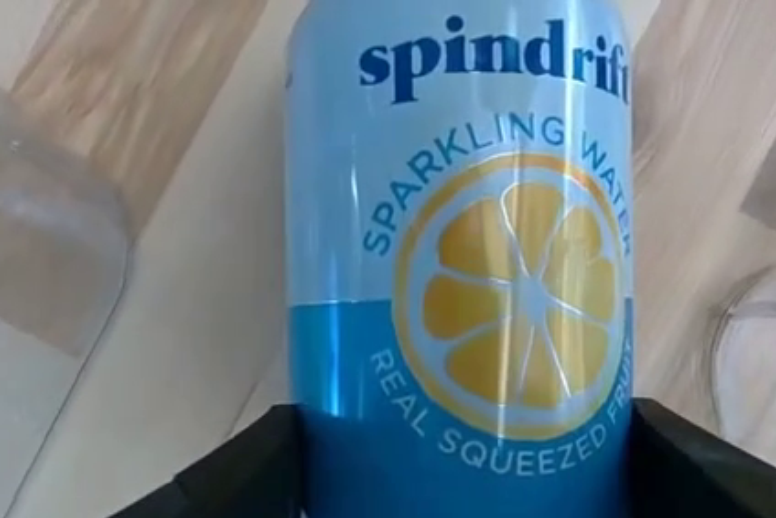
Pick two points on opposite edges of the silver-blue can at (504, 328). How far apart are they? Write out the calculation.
Actual size ≈ 5.5 cm
Edges: (290, 328), (632, 328)
Size in pixels = 632 - 290 = 342 px
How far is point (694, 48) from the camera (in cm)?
13.5
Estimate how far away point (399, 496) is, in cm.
8.4
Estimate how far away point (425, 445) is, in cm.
8.2
